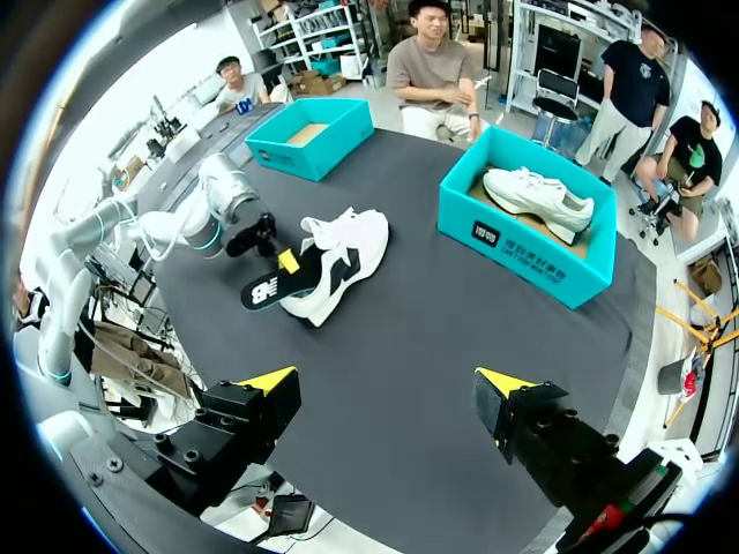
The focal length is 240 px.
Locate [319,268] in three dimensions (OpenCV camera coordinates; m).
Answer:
(-0.127, -0.029, 0.438)

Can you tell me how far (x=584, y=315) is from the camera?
1.330ft

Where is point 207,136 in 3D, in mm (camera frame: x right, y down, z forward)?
(-1377, -1126, 1203)

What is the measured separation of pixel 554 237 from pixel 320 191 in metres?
0.647

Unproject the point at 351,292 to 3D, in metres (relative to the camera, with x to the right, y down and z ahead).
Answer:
(-0.076, 0.018, 0.508)

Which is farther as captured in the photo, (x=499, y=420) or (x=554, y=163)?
(x=554, y=163)

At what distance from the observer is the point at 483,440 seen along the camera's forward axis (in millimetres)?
355

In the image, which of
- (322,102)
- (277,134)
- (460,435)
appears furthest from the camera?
(277,134)

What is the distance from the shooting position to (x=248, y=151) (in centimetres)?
87.5

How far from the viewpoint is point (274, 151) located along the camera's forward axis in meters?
0.634

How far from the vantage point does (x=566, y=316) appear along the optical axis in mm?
414

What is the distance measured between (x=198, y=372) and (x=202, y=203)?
445mm

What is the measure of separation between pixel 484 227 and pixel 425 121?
1.029 meters

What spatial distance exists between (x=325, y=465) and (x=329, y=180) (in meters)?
0.734

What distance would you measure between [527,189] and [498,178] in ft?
0.258

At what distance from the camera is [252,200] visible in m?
0.390

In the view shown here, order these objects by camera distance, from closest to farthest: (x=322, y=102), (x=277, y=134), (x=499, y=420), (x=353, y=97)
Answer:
(x=499, y=420)
(x=322, y=102)
(x=277, y=134)
(x=353, y=97)

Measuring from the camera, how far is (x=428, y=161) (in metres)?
0.642

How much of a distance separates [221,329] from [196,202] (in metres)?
0.329

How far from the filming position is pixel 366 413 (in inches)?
16.03

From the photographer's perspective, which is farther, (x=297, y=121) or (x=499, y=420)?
(x=297, y=121)

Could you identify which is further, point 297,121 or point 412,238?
point 297,121

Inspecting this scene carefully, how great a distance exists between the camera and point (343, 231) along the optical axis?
0.465m
